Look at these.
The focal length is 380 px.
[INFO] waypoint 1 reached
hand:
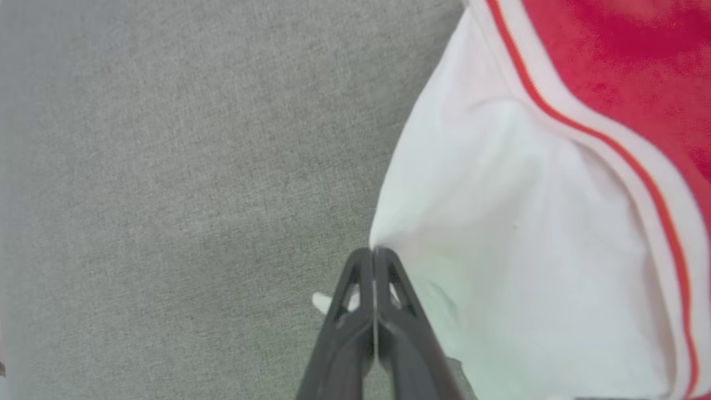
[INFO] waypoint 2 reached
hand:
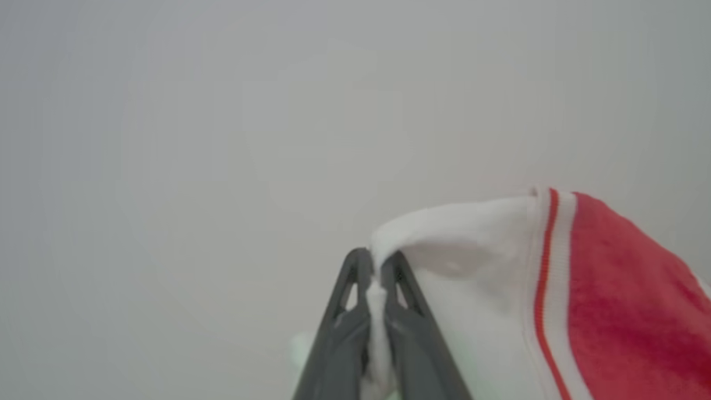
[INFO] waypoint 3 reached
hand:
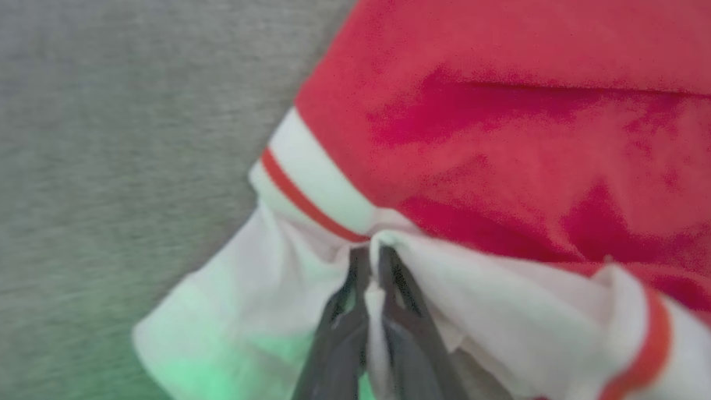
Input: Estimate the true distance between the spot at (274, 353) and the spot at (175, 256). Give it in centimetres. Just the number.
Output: 3.2
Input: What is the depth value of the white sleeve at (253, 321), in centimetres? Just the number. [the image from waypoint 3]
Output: 8.8
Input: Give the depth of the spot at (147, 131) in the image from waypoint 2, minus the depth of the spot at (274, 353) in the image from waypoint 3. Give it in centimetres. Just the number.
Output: 14.4
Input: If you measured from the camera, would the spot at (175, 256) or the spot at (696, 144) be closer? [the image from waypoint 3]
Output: spot at (175, 256)
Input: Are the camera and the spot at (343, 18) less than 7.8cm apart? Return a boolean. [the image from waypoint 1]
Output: False
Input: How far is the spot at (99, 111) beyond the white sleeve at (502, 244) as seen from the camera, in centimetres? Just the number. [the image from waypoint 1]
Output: 11.6
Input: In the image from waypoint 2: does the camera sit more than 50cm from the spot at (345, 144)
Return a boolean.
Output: False
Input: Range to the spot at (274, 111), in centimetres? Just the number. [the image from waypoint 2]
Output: 22.9
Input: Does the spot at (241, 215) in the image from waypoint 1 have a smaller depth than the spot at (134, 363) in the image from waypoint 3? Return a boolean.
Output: False
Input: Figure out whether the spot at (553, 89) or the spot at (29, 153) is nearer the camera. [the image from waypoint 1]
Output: spot at (553, 89)
